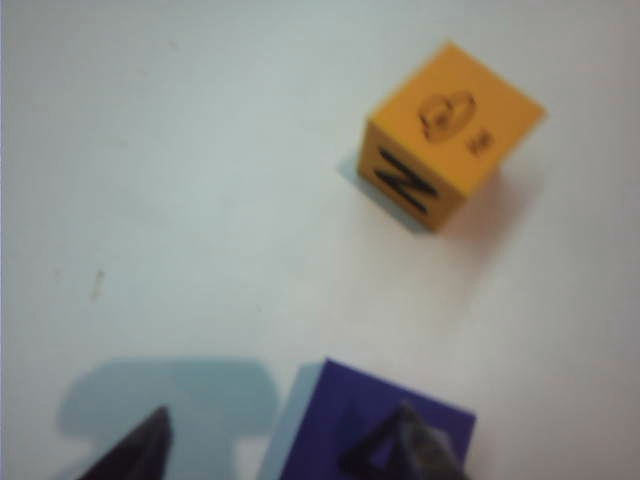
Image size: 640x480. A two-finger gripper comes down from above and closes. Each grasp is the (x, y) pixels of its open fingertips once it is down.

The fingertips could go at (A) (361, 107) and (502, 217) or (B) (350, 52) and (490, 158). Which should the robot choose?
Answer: A

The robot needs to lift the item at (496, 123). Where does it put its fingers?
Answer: [[352, 111], [532, 192]]

